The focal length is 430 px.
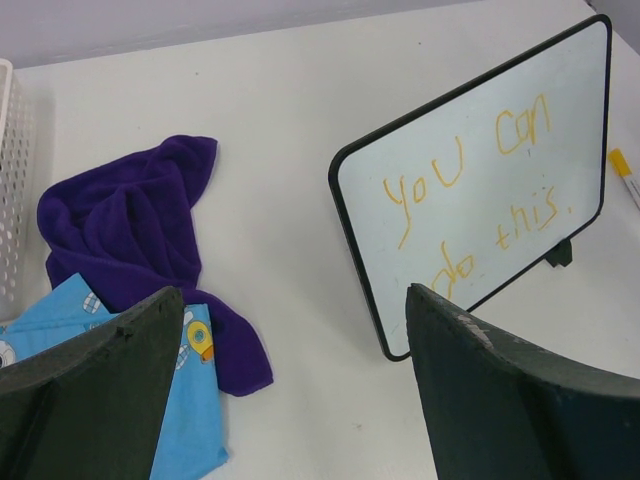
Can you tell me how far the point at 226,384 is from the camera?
0.374m

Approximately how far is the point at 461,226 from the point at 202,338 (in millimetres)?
239

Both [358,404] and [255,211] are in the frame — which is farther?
[255,211]

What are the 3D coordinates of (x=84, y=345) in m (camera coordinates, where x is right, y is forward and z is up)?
(-0.051, 0.090, -0.023)

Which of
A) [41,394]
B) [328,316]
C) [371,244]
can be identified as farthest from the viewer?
[328,316]

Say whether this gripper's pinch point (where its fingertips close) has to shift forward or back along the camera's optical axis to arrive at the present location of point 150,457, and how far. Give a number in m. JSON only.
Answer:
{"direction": "back", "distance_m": 0.036}

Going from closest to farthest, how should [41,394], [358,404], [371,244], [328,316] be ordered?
[41,394]
[371,244]
[358,404]
[328,316]

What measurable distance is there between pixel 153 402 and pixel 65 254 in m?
0.338

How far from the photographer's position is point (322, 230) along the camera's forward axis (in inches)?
18.89

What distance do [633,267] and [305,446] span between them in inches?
15.95

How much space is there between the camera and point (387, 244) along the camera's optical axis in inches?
13.29

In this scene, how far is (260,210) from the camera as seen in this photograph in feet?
1.595

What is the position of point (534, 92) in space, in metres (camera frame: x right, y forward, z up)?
(0.176, 0.362, 0.121)

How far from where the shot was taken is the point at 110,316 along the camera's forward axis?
1.210 ft

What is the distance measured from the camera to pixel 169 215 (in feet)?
1.476

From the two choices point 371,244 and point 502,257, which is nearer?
point 371,244

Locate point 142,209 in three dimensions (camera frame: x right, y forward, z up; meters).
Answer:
(-0.179, 0.427, 0.031)

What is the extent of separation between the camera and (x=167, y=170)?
47.8cm

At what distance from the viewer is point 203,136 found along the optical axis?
0.515 m

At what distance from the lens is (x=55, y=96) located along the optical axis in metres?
0.547

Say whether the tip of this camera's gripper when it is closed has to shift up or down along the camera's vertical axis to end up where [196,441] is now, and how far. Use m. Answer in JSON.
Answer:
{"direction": "down", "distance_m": 0.145}

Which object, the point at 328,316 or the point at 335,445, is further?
the point at 328,316

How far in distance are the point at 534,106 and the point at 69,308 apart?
1.431 feet

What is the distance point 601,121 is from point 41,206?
0.556m

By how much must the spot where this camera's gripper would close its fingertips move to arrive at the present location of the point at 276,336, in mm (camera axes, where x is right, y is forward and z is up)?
(-33, 267, -74)

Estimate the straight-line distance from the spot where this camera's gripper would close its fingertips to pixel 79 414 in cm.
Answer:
8.2

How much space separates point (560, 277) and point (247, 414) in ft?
1.169
